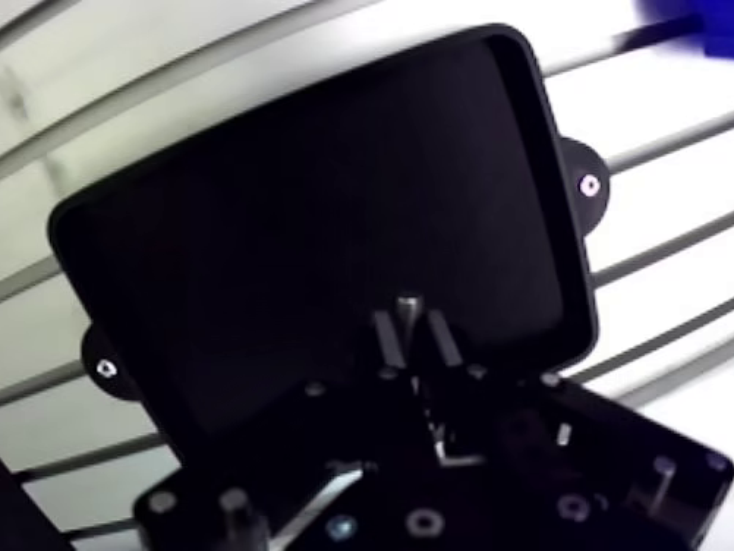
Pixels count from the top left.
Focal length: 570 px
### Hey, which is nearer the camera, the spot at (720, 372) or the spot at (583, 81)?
The spot at (583, 81)

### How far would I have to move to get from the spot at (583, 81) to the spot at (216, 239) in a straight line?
6.4 in

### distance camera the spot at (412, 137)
8.0 in

